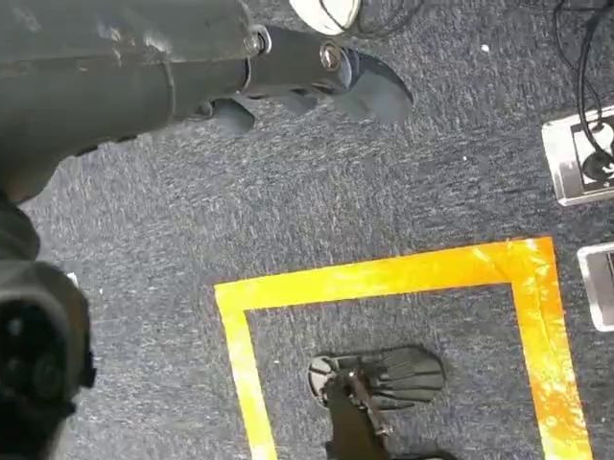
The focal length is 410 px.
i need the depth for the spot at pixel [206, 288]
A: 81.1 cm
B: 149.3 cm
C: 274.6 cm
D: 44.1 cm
A
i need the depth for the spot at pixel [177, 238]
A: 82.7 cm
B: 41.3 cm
A
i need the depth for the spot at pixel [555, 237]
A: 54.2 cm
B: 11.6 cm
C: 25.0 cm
A
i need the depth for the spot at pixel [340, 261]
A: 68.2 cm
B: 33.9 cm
A
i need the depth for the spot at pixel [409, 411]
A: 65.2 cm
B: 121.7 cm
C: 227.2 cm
A
